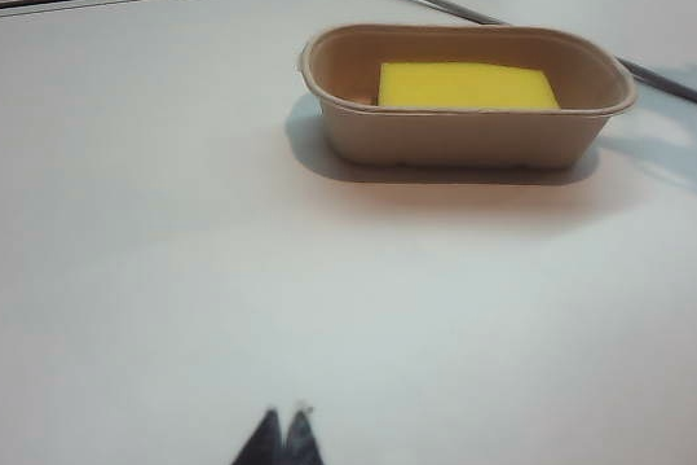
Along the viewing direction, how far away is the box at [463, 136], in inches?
12.2 in
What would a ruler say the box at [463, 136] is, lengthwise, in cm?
17.2 cm
